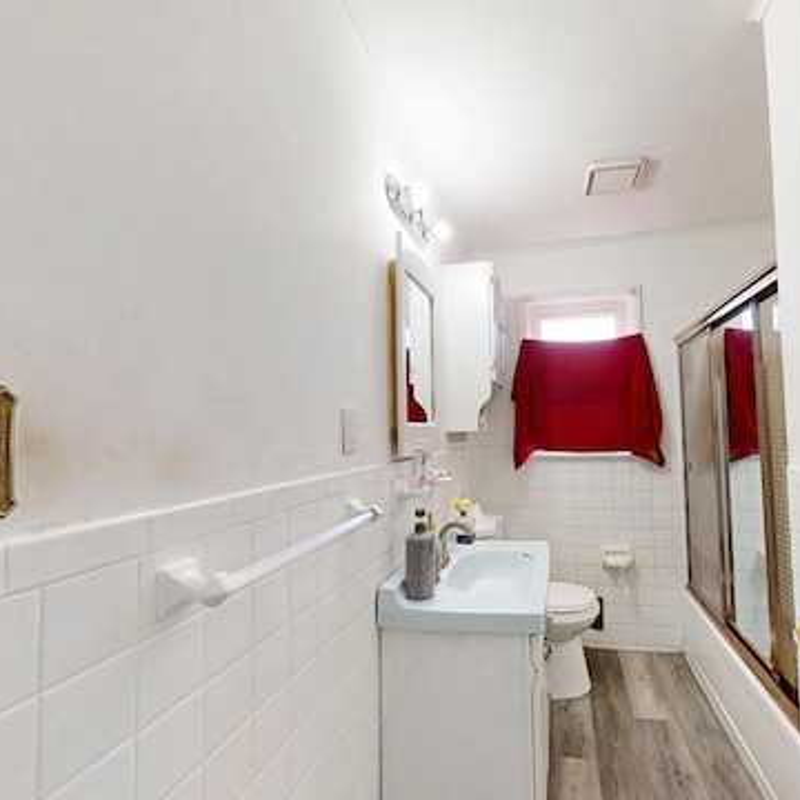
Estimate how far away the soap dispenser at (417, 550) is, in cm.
148.0
